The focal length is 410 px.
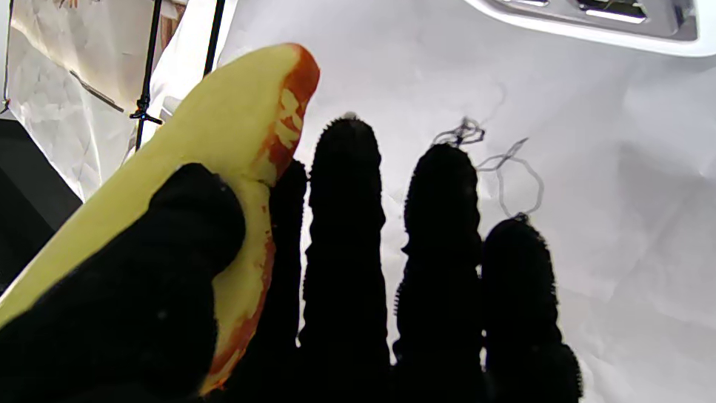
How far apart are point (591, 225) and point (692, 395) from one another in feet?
0.866

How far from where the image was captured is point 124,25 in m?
1.496

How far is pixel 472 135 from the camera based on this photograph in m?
0.759

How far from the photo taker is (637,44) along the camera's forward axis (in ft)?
0.662

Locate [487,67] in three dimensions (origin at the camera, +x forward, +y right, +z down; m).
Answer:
(0.722, 0.223, -0.230)

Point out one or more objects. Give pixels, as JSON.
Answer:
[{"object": "slice", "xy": [212, 125]}]

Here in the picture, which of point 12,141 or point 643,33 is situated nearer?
point 643,33

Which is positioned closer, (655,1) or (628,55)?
(655,1)

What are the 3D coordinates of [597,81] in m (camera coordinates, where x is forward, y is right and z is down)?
(0.689, 0.394, -0.196)

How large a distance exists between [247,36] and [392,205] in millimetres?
492

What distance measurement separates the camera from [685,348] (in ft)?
1.812

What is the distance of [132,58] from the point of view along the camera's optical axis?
1.446m

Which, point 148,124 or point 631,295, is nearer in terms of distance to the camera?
point 631,295

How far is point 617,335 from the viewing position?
59.9 centimetres

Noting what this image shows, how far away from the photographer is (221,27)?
0.949 metres

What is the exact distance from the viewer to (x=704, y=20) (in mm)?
151

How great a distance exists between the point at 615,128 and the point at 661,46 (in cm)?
56.6

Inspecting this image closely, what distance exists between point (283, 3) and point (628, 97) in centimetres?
66.9
